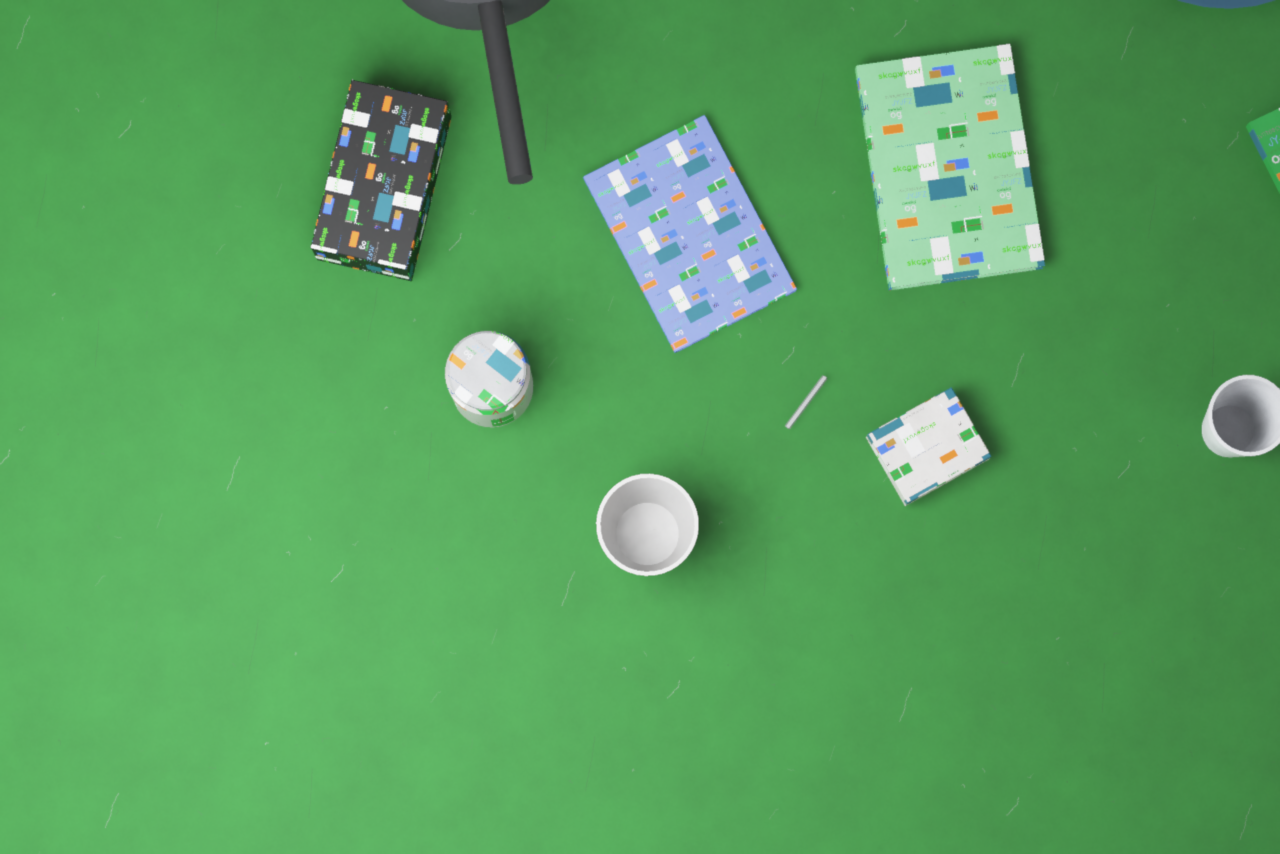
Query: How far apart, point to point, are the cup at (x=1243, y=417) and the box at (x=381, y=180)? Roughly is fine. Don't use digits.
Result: Eighty centimetres.
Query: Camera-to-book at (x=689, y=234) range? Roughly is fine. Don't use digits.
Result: Three hundred twenty-one centimetres.
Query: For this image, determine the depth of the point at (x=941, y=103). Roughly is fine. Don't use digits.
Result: Three hundred twenty-one centimetres.
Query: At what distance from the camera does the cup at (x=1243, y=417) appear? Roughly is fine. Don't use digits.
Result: Three hundred nineteen centimetres.
